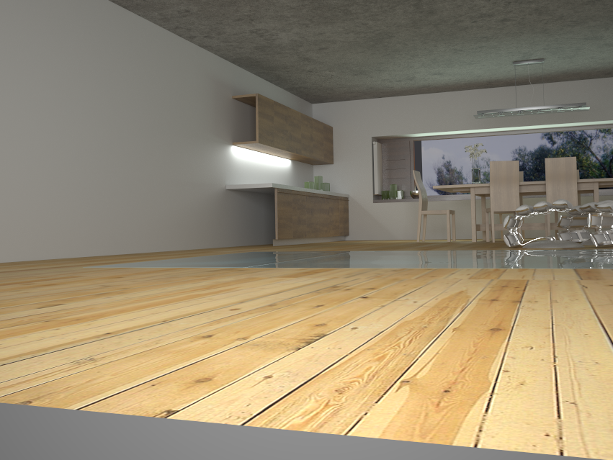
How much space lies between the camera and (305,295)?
203 cm

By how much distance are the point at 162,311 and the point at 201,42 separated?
6.36 metres

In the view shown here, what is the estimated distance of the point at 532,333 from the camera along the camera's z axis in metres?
1.23

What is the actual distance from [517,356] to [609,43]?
26.1ft

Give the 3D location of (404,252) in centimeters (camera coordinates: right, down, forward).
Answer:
(82, 19, 536)

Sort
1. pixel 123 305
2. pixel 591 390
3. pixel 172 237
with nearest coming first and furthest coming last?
pixel 591 390
pixel 123 305
pixel 172 237

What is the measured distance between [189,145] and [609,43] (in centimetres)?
531

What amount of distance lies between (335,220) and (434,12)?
4496 millimetres

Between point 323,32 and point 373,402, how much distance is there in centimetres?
686

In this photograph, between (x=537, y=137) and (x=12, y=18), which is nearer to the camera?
(x=12, y=18)

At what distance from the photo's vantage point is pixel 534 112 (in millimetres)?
8519

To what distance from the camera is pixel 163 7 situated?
248 inches

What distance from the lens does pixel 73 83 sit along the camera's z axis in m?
5.64

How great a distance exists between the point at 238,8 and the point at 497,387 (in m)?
6.12

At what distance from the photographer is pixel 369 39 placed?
24.5 feet

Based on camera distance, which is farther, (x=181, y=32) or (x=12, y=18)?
(x=181, y=32)

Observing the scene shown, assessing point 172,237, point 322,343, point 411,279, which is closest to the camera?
point 322,343

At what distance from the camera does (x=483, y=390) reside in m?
0.82

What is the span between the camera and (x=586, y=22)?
22.7 feet

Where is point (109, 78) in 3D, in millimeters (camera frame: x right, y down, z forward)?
(-1889, -1448, 6086)

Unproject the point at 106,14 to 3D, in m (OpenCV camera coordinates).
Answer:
(-1.92, -2.06, 6.05)

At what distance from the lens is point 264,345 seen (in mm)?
1174
